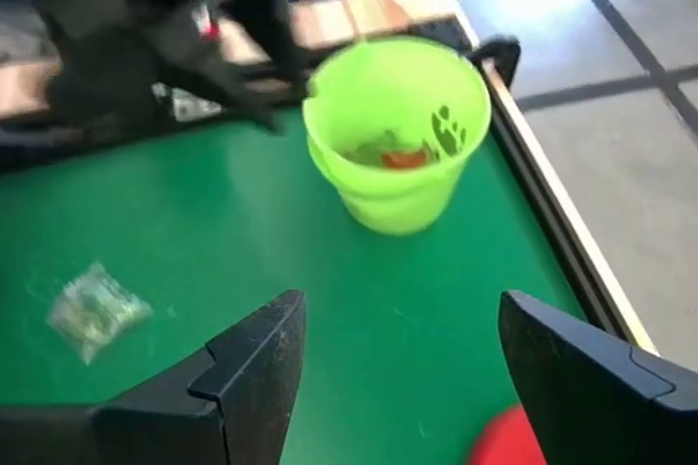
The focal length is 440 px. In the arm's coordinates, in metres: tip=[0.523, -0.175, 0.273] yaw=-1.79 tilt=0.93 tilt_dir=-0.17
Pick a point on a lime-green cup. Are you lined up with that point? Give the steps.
Lime-green cup: at (397, 85)
Spot straight below the gripper: (409, 454)
Gap right in the picture ≈ -0.001 m
Gap up in the picture ≈ 0.302 m
Picture right, in the arm's axes = (cos(yaw), sin(yaw)) = (cos(-1.79), sin(-1.79)) = (-0.217, -0.976)
Picture up, in the arm's axes = (-sin(yaw), cos(yaw)) = (0.976, -0.217)
Move = gap right × picture right + gap up × picture up = -0.001 × (-0.217, -0.976) + 0.302 × (0.976, -0.217) = (0.295, -0.065) m
Goal = tip + move = (0.523, -0.175) + (0.295, -0.065) = (0.818, -0.240) m
Length of the move = √(0.295² + (-0.065)²) = 0.302 m
Lined up (within 0.02 m)? 0.302 ≥ 0.02, so no
